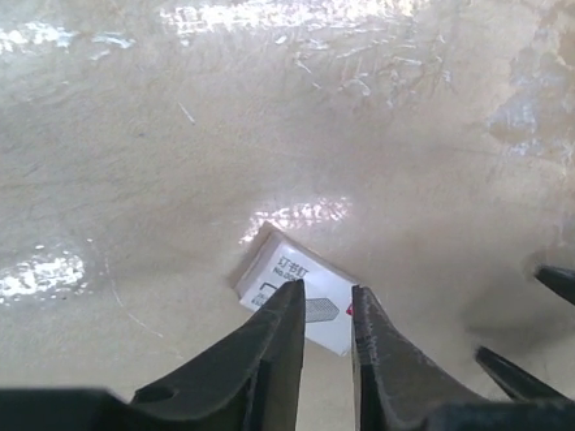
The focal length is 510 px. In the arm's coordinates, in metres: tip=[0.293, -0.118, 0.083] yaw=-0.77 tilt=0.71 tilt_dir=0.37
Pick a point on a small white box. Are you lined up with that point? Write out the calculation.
Small white box: pixel (282, 261)
Spot straight below the gripper: (282, 242)
Error right in the picture: about -0.001 m
Error up in the picture: about -0.006 m
Picture right, in the arm's axes = (cos(yaw), sin(yaw)) = (cos(-0.77), sin(-0.77)) = (0.718, -0.696)
Picture up, in the arm's axes = (-sin(yaw), cos(yaw)) = (0.696, 0.718)
Move = error right * picture right + error up * picture up = -0.001 * (0.718, -0.696) + (-0.006) * (0.696, 0.718) = (-0.005, -0.004) m
New position = tip + move = (0.293, -0.118) + (-0.005, -0.004) = (0.288, -0.122) m
Length of the move = sqrt((-0.005)^2 + (-0.004)^2) = 0.006 m
Lined up (within 0.02 m)? 0.006 < 0.02, so yes
